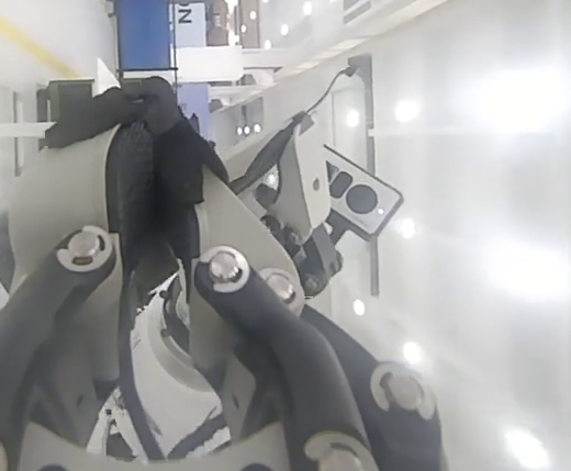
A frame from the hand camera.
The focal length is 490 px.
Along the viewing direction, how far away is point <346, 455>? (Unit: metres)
0.071 m
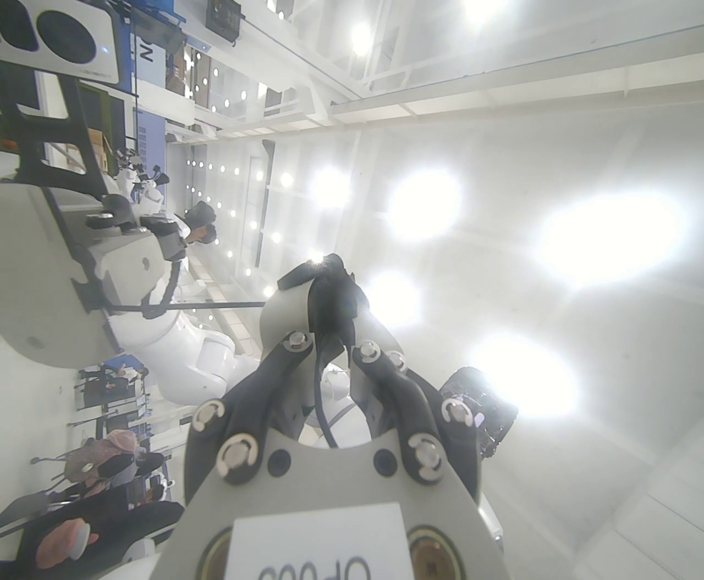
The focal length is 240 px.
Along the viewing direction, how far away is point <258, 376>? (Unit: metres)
0.085 m
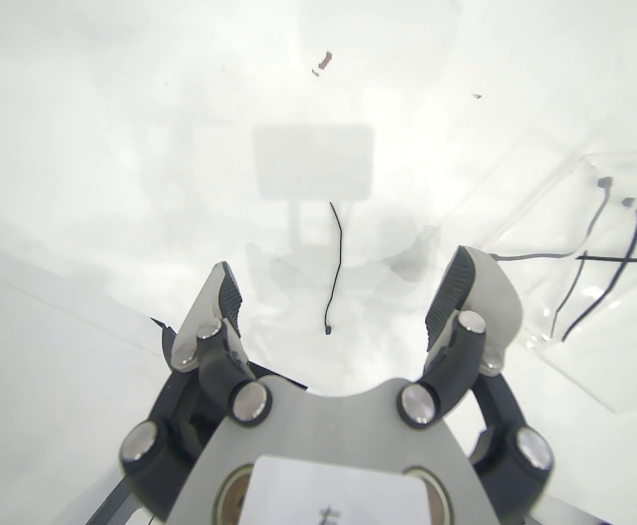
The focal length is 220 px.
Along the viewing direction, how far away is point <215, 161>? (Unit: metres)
0.133 m
